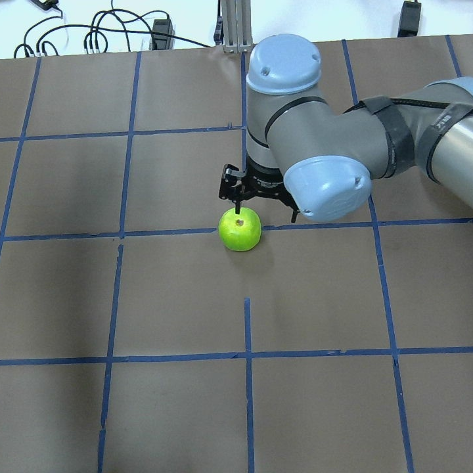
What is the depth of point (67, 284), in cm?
85.9
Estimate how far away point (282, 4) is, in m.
1.24
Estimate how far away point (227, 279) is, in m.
0.84
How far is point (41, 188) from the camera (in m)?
0.95
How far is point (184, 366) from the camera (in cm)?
78.3
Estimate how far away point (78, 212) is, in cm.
91.8
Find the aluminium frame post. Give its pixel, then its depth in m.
(237, 35), 1.026 m
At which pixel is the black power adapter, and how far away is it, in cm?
(409, 20), 115.7 cm
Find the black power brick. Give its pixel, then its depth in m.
(159, 42), 1.168 m
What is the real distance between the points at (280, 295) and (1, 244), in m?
0.55
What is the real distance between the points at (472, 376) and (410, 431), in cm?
14.0
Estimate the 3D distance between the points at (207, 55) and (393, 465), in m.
0.92
